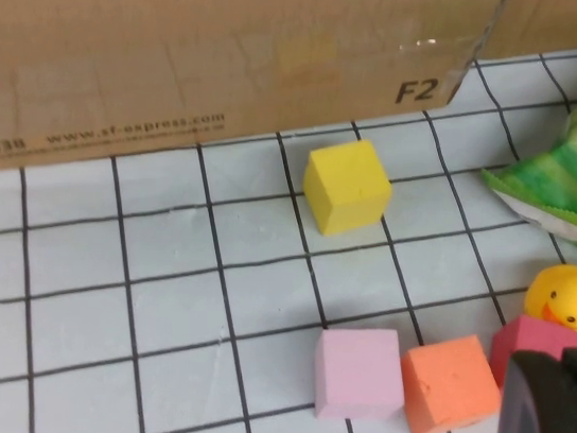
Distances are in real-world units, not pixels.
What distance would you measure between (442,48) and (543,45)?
13.5 centimetres

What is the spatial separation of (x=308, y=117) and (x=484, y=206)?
123 millimetres

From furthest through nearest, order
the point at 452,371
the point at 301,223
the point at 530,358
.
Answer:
the point at 301,223 > the point at 452,371 > the point at 530,358

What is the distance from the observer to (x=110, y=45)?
0.30 metres

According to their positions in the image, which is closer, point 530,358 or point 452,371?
point 530,358

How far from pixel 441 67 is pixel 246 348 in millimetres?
201

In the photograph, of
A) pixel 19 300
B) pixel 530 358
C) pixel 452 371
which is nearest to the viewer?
pixel 530 358

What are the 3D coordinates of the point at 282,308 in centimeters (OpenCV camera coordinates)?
(-0.3, 5.0, 34.9)

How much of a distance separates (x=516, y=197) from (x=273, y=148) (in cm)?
15.0

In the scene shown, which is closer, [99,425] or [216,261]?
[99,425]

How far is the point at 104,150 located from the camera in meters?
0.38

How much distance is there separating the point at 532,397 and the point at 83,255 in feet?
0.98

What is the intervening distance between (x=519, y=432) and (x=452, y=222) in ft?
0.97

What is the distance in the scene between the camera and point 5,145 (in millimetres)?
350

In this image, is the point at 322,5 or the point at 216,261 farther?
the point at 216,261

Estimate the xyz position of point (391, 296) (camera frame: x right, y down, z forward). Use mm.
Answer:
(59, 45, 360)

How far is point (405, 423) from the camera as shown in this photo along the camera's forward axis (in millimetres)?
326

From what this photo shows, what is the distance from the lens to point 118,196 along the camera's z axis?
0.37 meters

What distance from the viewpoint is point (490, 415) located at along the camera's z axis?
0.31m

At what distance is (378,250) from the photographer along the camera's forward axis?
0.37 meters

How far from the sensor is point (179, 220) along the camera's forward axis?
1.211ft

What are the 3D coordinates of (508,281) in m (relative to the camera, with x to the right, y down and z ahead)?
(0.129, 0.038, 0.373)

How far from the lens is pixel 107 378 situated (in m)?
0.32
